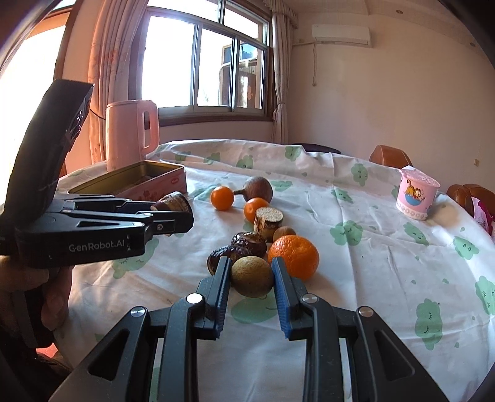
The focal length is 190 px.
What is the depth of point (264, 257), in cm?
19.1
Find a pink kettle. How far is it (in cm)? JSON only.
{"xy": [130, 136], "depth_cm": 43.3}
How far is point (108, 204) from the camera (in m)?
0.14
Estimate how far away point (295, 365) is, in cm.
9.3
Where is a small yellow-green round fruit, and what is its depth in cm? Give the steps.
Location: (252, 276)
Edges: (252, 255), (252, 298)
Apparent span = 298 - 255 = 43 px
Real span ≈ 2.5 cm
Depth = focal length * real span / apparent span = 190 * 2.5 / 43 = 11.0 cm
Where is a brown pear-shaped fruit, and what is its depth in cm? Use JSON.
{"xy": [257, 188], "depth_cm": 26.9}
